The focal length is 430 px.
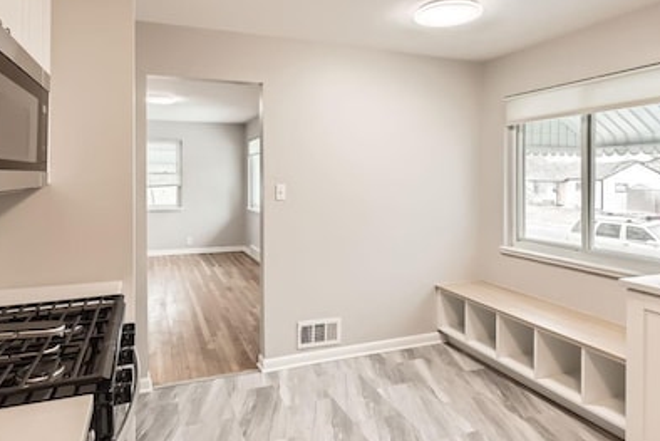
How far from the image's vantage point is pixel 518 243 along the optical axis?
3.64 m

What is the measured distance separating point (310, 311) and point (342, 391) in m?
0.62

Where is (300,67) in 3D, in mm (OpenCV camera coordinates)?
(-221, -1140, 3109)

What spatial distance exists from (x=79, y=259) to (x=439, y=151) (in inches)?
110

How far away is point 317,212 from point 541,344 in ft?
5.61

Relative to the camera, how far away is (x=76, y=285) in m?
1.93

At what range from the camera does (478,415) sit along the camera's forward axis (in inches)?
106

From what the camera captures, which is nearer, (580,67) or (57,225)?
(57,225)

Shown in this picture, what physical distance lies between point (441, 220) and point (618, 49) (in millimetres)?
1715

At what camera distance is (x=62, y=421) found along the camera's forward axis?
93 centimetres

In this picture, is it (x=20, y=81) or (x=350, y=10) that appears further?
(x=350, y=10)

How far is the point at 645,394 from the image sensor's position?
2.15 m

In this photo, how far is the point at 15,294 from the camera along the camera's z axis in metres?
1.79

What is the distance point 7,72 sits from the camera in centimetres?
108

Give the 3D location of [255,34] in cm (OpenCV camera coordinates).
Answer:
(-53, -133, 294)

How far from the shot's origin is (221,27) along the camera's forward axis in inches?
110

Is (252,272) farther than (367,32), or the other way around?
(252,272)

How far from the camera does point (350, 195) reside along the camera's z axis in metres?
3.38

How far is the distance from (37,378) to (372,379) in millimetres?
2336

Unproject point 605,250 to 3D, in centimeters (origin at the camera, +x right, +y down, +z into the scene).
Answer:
(184, 18, 302)

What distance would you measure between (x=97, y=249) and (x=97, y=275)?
0.12 meters

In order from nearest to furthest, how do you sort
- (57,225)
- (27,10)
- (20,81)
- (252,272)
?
(20,81), (27,10), (57,225), (252,272)

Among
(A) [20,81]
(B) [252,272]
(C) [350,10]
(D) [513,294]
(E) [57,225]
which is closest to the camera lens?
(A) [20,81]
